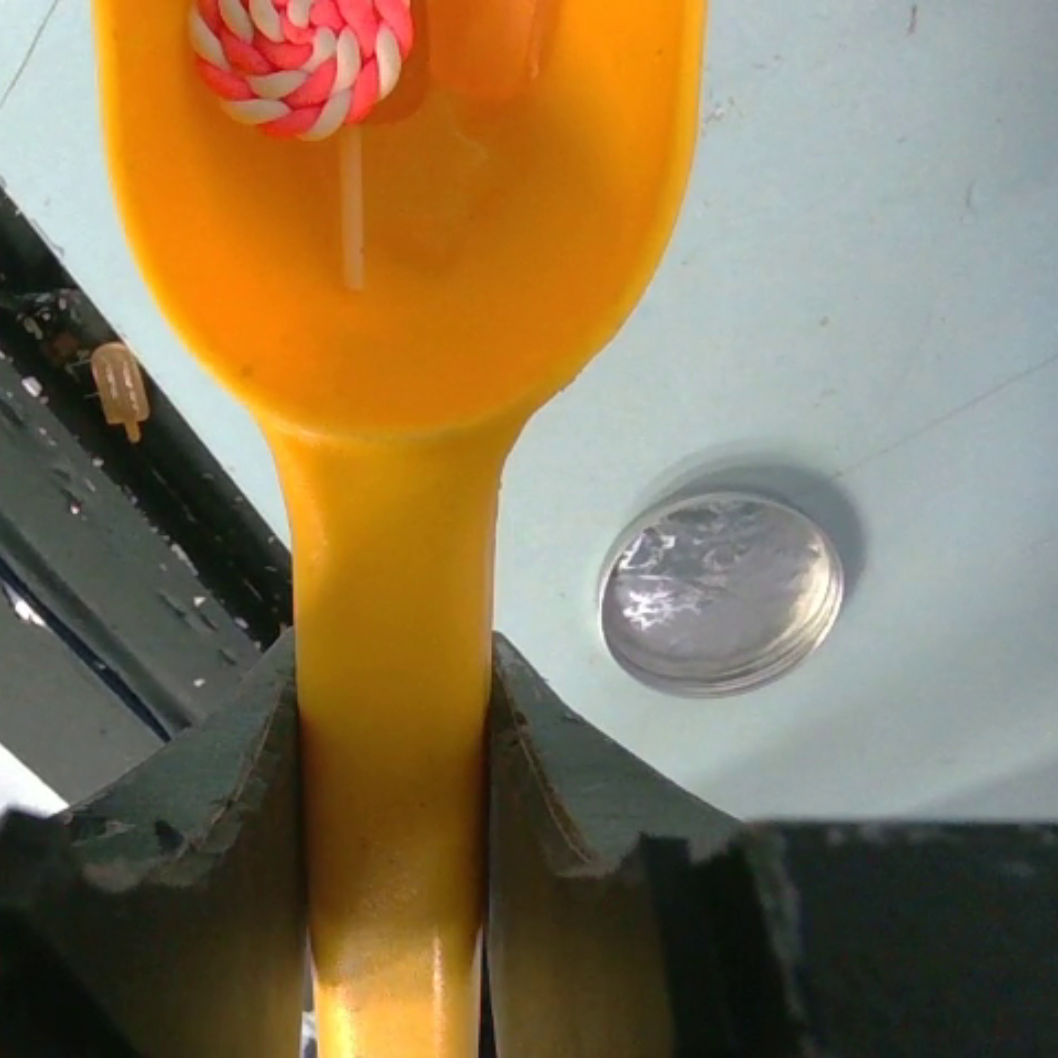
1. open gripper how much for the round silver lid near (724,571), in centimetres?
I'd say 9 centimeters.
2. How far back from the lens is the round silver lid near (724,571), in centimetres?
Approximately 34 centimeters.
3. Depth estimate for the orange scoop near (393,375), please. Use centimetres.
It's 10 centimeters away.
